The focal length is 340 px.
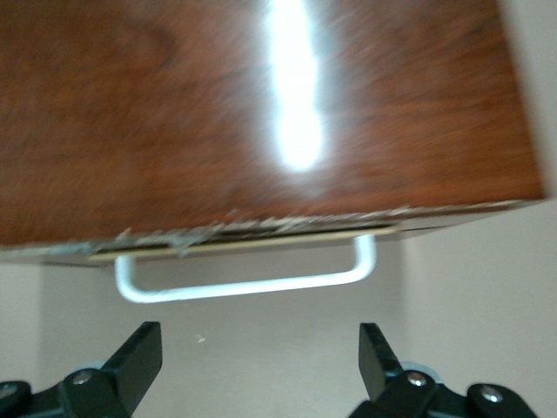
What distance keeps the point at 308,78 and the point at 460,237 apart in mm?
307

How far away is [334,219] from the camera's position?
17.5cm

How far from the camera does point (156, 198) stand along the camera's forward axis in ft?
0.56

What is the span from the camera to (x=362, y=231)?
0.22m

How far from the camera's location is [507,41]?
20.0 centimetres

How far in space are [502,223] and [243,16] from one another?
38.1 centimetres

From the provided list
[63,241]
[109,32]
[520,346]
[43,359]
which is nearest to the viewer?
[63,241]

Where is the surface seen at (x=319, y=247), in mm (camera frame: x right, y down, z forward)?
(44, 40, 385)

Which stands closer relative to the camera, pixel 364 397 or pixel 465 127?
pixel 465 127

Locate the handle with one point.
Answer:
[250,286]

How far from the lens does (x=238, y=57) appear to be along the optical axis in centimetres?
18.8

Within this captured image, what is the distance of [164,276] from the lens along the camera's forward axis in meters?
0.37

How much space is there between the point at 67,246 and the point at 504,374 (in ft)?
1.44

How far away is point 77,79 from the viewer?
180 millimetres

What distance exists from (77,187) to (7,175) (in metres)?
0.04

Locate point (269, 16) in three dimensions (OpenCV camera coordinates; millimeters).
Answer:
(-7, -114, 195)

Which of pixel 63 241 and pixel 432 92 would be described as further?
pixel 432 92

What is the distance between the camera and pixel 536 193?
18.3 cm
